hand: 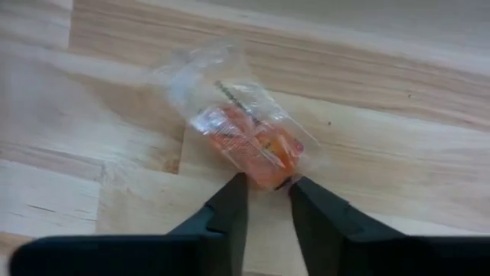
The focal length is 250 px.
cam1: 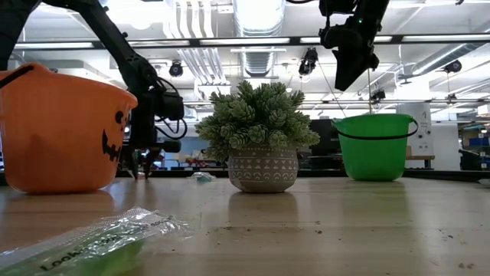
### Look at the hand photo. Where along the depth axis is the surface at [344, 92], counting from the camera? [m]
0.101

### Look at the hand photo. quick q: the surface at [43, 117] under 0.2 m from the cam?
Yes

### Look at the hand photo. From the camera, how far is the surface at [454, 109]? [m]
0.101

